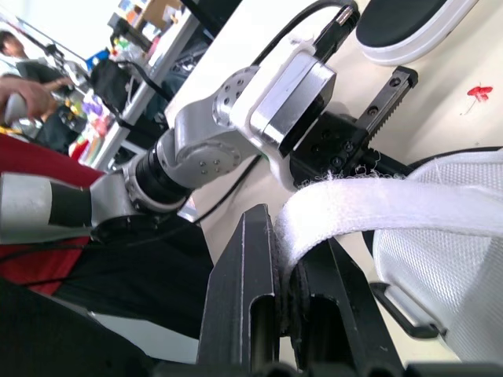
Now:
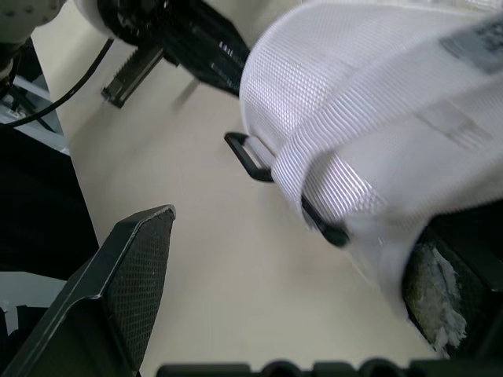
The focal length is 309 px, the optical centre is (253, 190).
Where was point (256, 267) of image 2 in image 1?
hidden
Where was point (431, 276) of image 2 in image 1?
on the gripper
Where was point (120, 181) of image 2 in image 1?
hidden
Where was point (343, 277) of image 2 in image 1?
out of view
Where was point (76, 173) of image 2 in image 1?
[213, 248]
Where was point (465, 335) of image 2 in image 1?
on the gripper
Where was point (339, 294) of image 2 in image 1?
out of view
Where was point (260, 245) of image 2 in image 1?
[396, 336]
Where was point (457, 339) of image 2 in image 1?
on the gripper
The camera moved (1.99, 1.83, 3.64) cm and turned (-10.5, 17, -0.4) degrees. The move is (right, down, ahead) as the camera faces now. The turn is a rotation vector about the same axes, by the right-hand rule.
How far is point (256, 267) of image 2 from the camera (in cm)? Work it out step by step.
Same point in image 1: hidden, so can't triangulate
Estimated depth ~ 14.9 cm
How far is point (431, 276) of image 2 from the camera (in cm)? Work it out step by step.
Same point in image 1: it moves with the camera, so can't triangulate
Estimated depth ~ 7.0 cm
